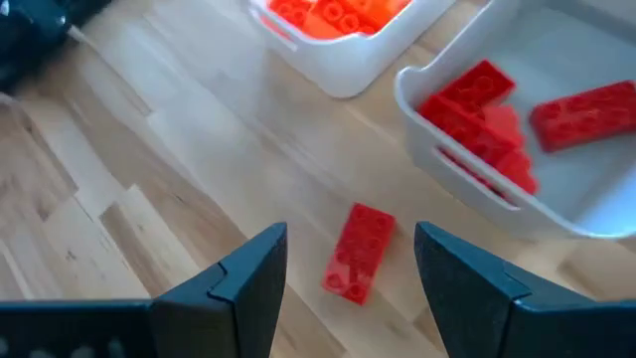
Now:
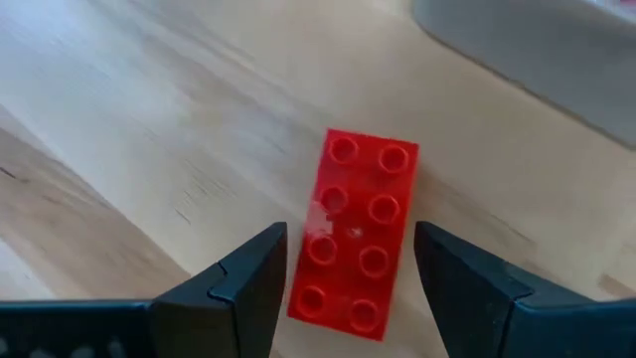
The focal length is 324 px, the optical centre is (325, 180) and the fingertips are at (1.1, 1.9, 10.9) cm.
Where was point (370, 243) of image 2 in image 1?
[364, 258]
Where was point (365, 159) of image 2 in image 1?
[368, 220]
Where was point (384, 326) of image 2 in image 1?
[364, 297]
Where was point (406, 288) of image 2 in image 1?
[380, 284]
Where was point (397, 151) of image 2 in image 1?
[384, 219]
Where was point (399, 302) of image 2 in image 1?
[375, 290]
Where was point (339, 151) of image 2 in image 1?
[357, 214]
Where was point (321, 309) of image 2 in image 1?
[337, 285]
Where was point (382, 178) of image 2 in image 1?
[374, 230]
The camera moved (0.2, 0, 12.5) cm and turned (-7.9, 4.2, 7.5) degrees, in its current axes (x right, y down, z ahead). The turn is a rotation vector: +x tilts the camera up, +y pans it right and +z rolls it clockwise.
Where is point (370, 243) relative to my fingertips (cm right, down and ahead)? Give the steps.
Same point in image 1: (364, 258)
Lens distortion: small
Corrected for the turn = (364, 258) rotated by (7.9, -4.2, -7.5) degrees = (346, 208)
Disparity in y = 208 - 243 = -35 px
Pixels from centre = 208 - 180 = 28 px
Depth = (focal length * move down - pixels from centre * move ahead) / disparity = (324 * 0 - 28 * 12.5) / (-35) = (0 - 350) / (-35) = -350 / (-35) = 10.0 cm
Right of the camera = (x - centre x) * depth / focal length = (370 - 325) * 10.0 / 324 = 1.4 cm
Down from the camera = (y - centre y) * depth / focal length = (243 - 180) * 10.0 / 324 = 1.9 cm
Offset = (right, down, depth) - fingertips = (1.4, 1.9, 10.0) - (1.1, 1.9, 10.9) = (0.3, 0.0, -0.9) cm
Between the fingers? yes
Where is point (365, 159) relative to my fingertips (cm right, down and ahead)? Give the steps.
Same point in image 1: (368, 220)
Lens distortion: small
Corrected for the turn = (368, 220) rotated by (7.9, -4.2, -7.5) degrees = (346, 171)
Disparity in x = 346 - 365 = -19 px
Pixels from centre = 346 - 325 = 21 px
Depth = (focal length * move right - pixels from centre * move ahead) / disparity = (324 * 0.2 - 21 * 12.5) / (-19) = (64.8 - 262.5) / (-19) = -197.7 / (-19) = 10.4 cm
Right of the camera = (x - centre x) * depth / focal length = (365 - 325) * 10.4 / 324 = 1.3 cm
Down from the camera = (y - centre y) * depth / focal length = (159 - 180) * 10.4 / 324 = -0.7 cm
Offset = (right, down, depth) - fingertips = (1.3, -0.7, 10.4) - (1.1, 1.9, 10.9) = (0.2, -2.6, -0.5) cm
Between the fingers? no
